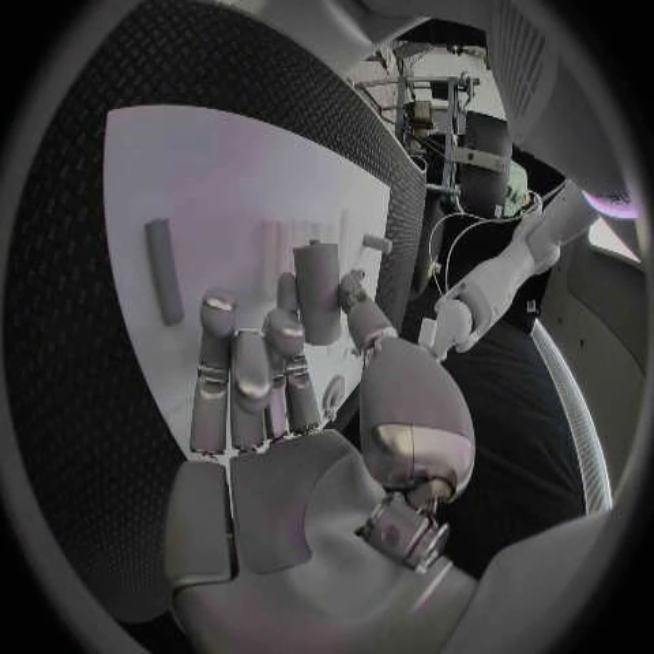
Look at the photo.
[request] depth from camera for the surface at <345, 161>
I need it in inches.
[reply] 7.4
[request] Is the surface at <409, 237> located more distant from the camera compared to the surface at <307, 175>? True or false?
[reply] True.
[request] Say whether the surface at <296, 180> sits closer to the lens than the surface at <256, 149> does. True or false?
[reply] False.
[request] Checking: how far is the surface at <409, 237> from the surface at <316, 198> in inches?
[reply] 17.3
